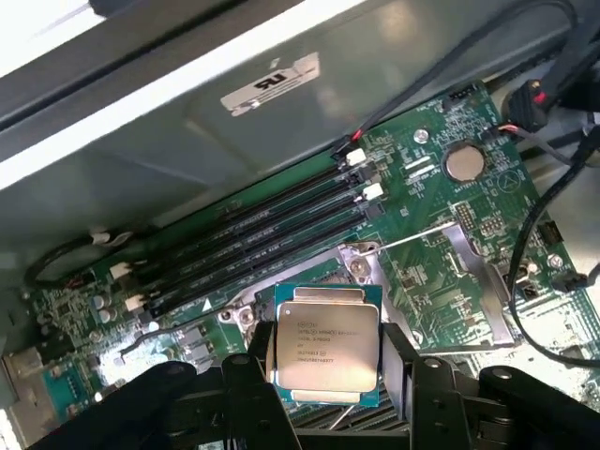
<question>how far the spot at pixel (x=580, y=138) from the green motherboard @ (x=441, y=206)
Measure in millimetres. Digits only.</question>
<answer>97</answer>
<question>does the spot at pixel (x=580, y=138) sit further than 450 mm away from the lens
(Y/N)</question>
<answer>N</answer>
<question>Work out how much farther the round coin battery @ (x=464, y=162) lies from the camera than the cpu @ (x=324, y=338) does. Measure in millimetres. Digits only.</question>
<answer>65</answer>
